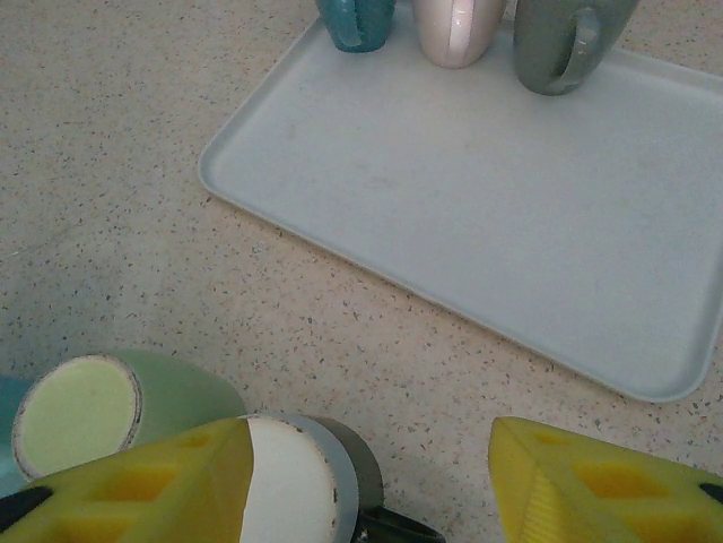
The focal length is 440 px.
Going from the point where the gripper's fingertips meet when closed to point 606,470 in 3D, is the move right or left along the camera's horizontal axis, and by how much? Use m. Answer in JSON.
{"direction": "right", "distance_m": 0.037}

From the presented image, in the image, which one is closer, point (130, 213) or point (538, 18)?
point (538, 18)

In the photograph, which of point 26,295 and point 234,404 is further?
point 26,295

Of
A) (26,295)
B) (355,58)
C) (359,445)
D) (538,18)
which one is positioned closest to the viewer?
(359,445)

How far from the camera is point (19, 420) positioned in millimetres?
189

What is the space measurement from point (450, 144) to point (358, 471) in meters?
0.248

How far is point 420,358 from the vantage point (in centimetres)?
28.6

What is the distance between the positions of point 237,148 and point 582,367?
30.6 centimetres

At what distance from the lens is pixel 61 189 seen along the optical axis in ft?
1.223

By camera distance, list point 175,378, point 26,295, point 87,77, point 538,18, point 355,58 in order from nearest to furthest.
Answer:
point 175,378 → point 538,18 → point 26,295 → point 355,58 → point 87,77

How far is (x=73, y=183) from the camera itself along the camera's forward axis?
374 millimetres

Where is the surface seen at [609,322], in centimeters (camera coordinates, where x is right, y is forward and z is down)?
(15.8, 28.1, 3.0)

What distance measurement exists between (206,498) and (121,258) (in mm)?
318

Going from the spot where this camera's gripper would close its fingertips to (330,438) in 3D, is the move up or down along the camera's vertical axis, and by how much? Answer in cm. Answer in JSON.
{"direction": "down", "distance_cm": 3.6}

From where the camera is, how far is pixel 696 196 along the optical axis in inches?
12.25

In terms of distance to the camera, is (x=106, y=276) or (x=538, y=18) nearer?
(x=538, y=18)

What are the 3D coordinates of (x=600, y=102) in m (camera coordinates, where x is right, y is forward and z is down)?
(0.191, 0.352, -0.139)

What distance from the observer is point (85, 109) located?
1.344 feet

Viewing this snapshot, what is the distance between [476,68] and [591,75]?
94mm

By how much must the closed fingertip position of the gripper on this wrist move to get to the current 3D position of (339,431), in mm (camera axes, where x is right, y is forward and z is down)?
(-15, 164, 56)

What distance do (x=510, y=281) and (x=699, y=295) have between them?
0.393ft

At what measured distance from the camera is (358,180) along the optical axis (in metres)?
0.344

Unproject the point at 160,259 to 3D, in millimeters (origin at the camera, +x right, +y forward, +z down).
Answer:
(-154, 335, -13)

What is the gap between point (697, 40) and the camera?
1.227ft

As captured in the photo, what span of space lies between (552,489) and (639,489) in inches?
0.60

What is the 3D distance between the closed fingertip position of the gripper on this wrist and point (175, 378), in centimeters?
15.7

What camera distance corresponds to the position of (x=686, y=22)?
15.09 inches
